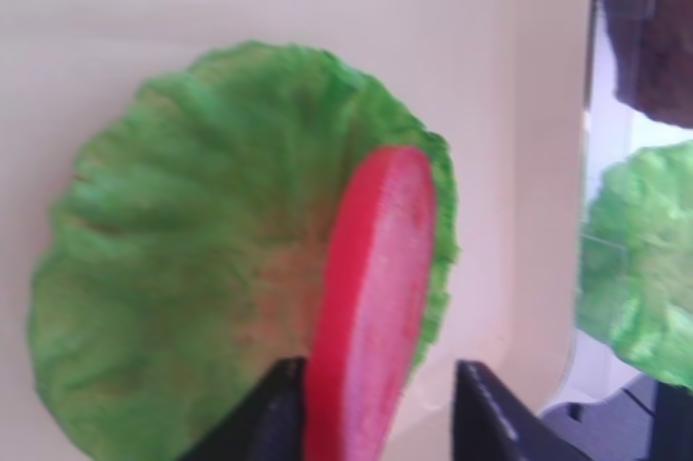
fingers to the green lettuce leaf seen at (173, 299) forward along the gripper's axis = 22 mm.
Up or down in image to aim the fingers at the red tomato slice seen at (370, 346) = Up.
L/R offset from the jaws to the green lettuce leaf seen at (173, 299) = 49 mm to the left.
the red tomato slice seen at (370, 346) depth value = 108 mm.
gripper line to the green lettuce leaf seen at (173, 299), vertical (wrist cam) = 9 mm up.
